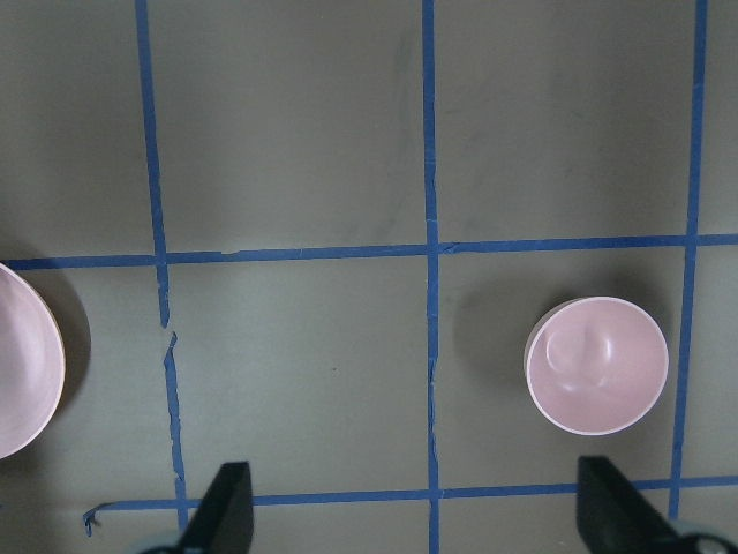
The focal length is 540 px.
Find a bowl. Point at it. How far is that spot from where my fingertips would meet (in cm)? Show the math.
Where the fingertips would meet: pixel (411, 471), depth ~ 16.0 cm
Bowl: pixel (595, 351), depth ~ 49.4 cm
Ahead = object depth - fingertip depth = 49.4 - 16.0 = 33.4 cm
Right of the fingertips ~ 19.5 cm
Down from the fingertips ~ 0.9 cm
Total distance = sqrt(ahead**2 + right**2 + down**2) = sqrt(33.4**2 + 19.5**2 + 0.9**2) = 38.7 cm
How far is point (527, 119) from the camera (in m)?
0.464
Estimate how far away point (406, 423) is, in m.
0.505
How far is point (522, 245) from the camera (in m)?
0.481
